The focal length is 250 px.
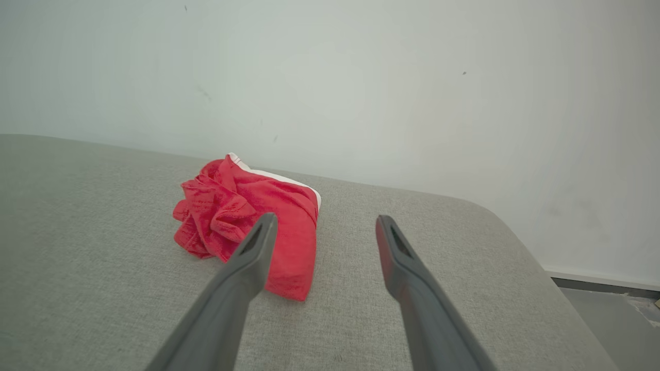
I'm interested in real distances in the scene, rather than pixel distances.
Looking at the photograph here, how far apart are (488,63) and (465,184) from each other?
27.3 centimetres

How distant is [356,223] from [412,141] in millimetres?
325

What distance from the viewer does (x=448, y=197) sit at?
1.416 ft

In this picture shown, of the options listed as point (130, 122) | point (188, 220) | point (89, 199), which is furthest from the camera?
point (130, 122)

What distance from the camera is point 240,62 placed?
52.1 centimetres

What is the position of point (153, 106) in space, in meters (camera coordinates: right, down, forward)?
(-0.411, -0.182, 0.585)

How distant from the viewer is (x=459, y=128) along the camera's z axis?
550mm

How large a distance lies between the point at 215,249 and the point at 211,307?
17.9 cm

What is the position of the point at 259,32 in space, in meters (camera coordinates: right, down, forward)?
(-0.136, -0.297, 0.491)

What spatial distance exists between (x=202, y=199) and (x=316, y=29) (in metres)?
0.407

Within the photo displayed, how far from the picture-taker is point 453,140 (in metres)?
0.566

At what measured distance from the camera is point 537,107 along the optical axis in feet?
1.688

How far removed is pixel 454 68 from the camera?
49.2cm

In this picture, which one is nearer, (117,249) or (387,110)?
(117,249)

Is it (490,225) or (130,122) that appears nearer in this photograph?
(490,225)

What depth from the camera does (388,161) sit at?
0.605 meters

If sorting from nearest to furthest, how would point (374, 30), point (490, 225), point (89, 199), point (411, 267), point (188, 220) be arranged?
point (411, 267)
point (188, 220)
point (89, 199)
point (490, 225)
point (374, 30)

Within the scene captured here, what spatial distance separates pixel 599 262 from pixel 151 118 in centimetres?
130.3

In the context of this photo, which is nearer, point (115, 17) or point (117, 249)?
point (117, 249)

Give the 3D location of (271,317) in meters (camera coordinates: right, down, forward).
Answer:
(-0.048, 0.113, 0.214)

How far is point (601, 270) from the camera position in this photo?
732mm

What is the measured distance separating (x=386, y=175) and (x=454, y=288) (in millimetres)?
380

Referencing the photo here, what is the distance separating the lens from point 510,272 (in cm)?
30.5
